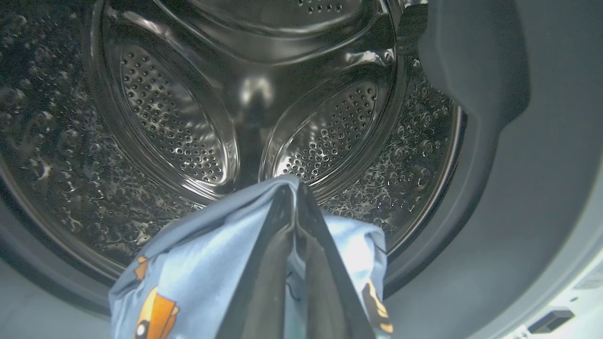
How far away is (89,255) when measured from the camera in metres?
0.221

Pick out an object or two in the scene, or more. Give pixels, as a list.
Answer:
- clothes [198,269]

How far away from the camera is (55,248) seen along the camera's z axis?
0.630ft
